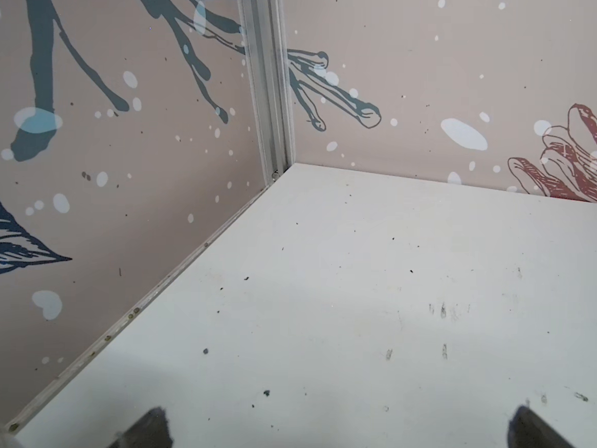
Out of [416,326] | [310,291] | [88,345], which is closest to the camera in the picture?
[416,326]

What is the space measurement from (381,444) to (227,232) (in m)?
0.252

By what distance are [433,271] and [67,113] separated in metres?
0.329

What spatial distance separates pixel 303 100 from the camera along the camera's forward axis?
20.31 inches

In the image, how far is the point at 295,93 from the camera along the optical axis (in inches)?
20.32

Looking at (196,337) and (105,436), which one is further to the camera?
(196,337)

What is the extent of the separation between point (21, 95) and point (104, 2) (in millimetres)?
103

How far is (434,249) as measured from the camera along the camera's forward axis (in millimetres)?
329

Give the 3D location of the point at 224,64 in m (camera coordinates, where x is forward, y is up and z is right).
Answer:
(0.446, 0.187, -0.089)

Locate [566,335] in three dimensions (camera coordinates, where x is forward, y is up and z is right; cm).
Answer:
(23.4, -7.7, 19.8)

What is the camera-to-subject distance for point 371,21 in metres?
0.430

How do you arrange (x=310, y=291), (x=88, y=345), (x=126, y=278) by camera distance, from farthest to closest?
(x=126, y=278) → (x=88, y=345) → (x=310, y=291)

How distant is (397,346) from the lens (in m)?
0.245

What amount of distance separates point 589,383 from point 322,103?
0.426 m

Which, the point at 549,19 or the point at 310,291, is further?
the point at 549,19

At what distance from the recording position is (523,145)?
411 millimetres

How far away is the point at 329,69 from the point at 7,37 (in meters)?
0.337

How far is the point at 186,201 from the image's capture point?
0.425 m

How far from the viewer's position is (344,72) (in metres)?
0.472

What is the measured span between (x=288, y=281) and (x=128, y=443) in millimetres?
231

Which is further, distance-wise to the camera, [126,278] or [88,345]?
[126,278]

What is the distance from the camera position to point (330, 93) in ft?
1.621

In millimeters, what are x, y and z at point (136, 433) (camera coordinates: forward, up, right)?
(88, -47, -38)
